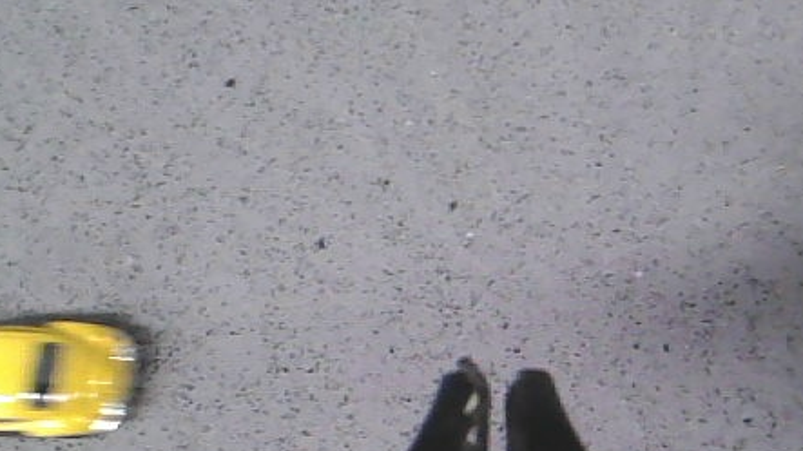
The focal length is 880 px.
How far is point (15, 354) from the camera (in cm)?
35.9
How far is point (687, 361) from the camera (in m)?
0.35
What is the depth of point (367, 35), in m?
0.42
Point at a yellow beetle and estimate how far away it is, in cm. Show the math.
Location: (57, 377)
Edges: (19, 326), (19, 433)
Span in the image = 433 - 326 = 107 px
True span ≈ 4.3 cm
Depth = focal length * true span / span in the image = 880 * 4.3 / 107 = 35.4 cm
